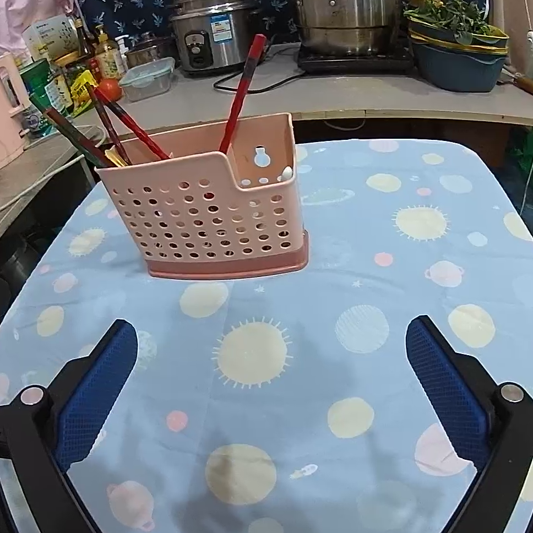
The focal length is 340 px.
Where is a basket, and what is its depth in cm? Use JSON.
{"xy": [209, 217], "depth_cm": 30.7}
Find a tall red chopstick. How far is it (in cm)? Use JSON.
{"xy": [240, 96], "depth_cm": 26.8}
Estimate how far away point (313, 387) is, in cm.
25.0
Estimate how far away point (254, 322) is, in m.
0.306
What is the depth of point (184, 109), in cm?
68.8
